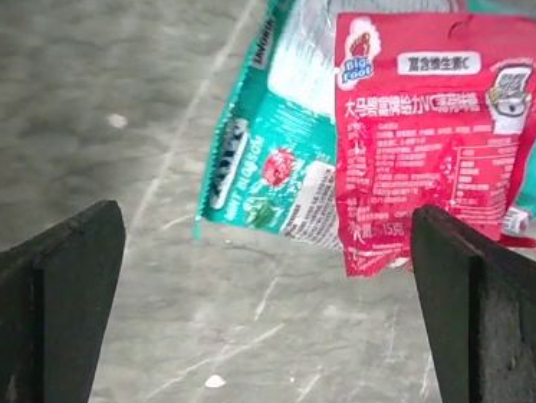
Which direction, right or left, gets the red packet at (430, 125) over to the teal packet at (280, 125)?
Left
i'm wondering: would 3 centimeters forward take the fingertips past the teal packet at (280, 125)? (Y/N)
N
